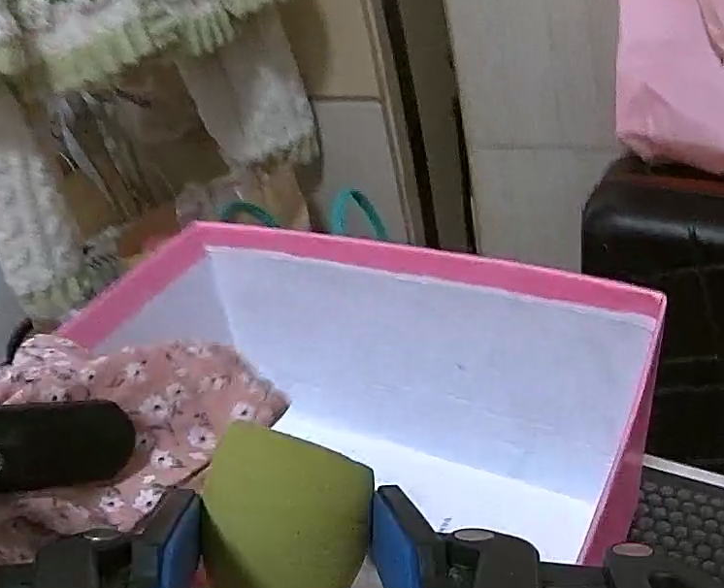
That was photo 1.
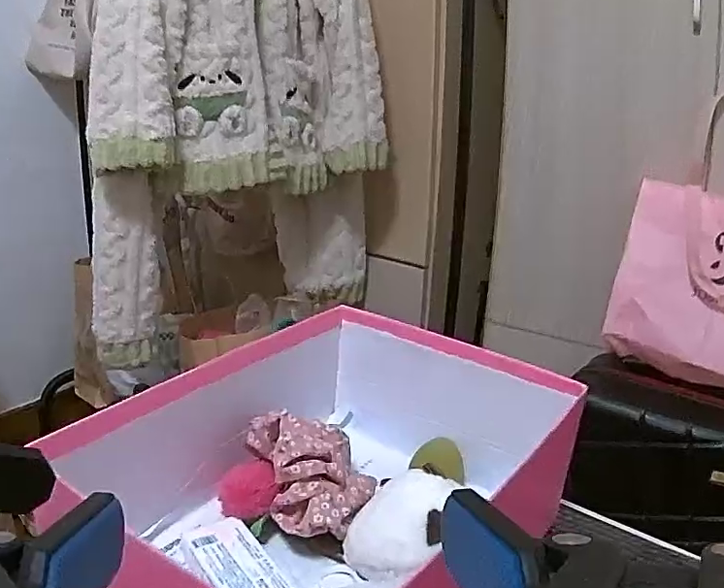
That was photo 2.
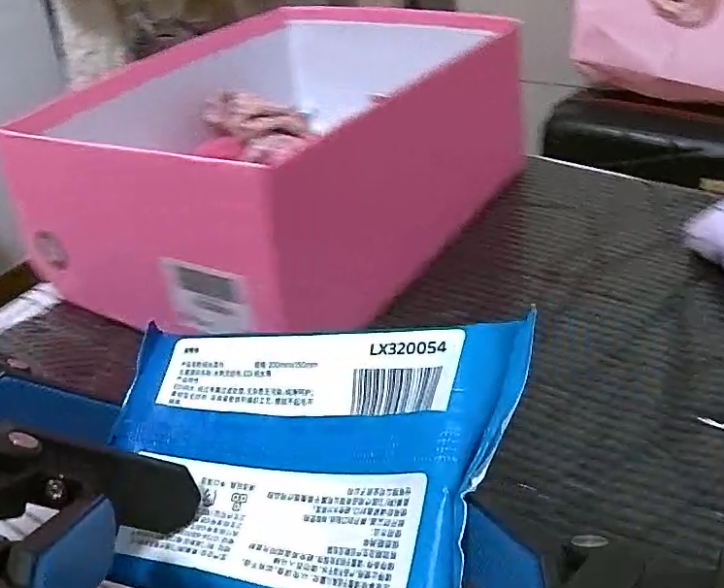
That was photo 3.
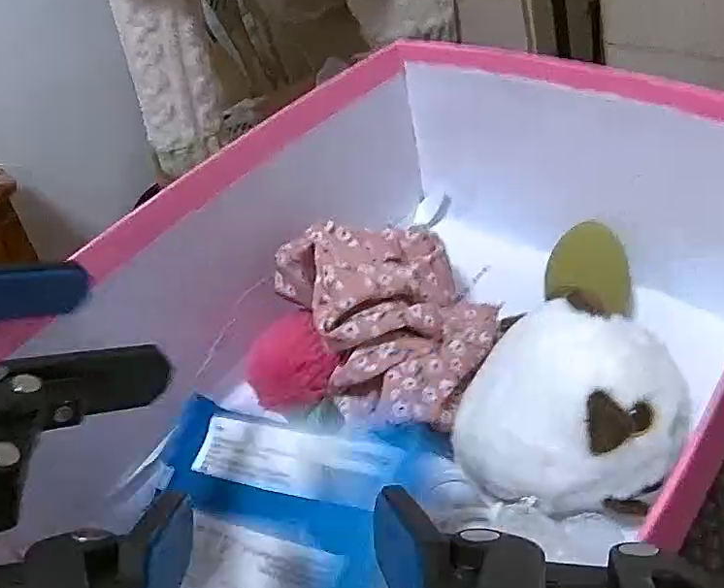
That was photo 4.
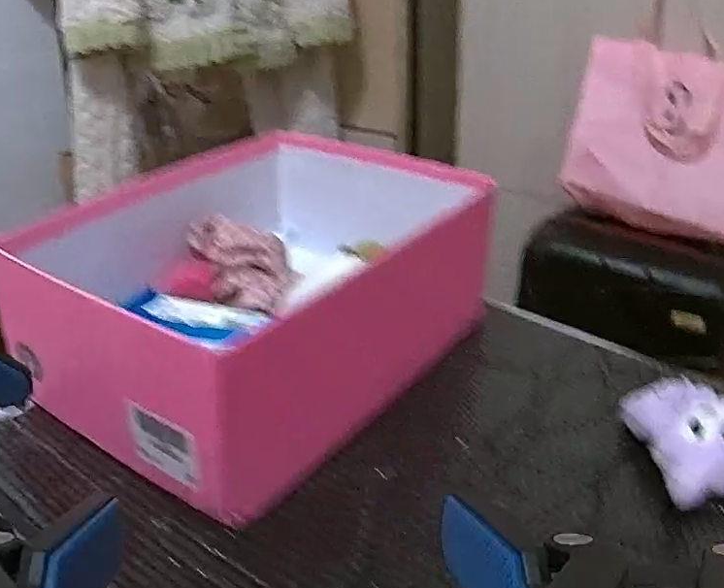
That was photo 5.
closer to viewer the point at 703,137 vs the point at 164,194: the point at 164,194
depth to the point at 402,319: 435 millimeters
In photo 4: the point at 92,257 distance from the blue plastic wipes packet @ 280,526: 115 millimeters
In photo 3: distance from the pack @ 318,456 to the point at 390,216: 211 millimeters
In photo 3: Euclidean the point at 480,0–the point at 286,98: 724 millimeters
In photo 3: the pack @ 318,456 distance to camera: 162 millimeters
